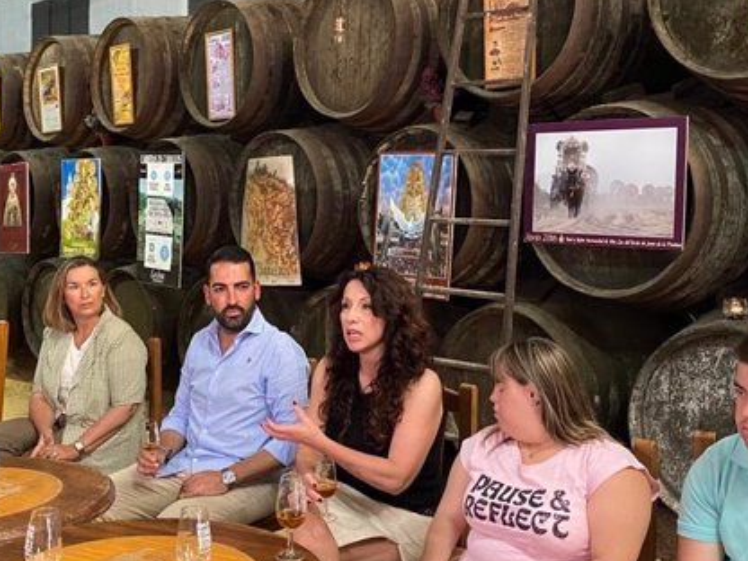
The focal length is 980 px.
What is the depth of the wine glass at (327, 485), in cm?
260.4
